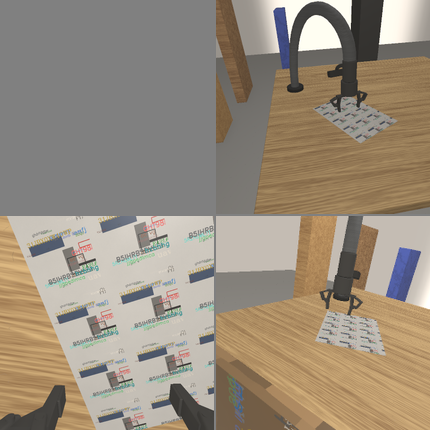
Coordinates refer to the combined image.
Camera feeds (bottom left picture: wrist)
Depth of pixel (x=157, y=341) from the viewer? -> 18.4 centimeters
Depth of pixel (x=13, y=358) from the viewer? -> 18.4 centimeters
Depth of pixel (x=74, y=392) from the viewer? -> 19.9 centimeters
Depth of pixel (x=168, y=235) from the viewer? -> 15.5 centimeters
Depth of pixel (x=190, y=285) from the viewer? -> 16.9 centimeters
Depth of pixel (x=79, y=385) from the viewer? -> 19.6 centimeters
